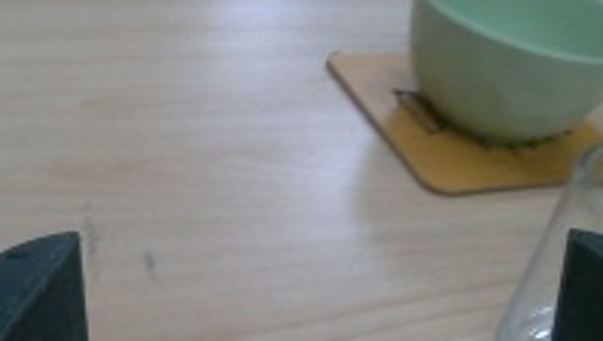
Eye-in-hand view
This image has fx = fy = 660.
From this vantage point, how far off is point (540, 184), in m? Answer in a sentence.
The camera sees point (540, 184) at a depth of 0.347 metres.
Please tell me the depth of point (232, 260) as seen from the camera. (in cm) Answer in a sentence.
The estimated depth of point (232, 260) from the camera is 26.1 centimetres.
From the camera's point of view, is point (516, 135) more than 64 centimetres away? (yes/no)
no
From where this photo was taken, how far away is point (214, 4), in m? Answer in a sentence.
In camera coordinates, point (214, 4) has a depth of 0.456 metres.
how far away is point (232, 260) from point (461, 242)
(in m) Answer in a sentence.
A straight line from point (461, 242) to point (232, 260) would be 0.106 metres long.
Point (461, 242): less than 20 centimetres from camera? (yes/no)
no
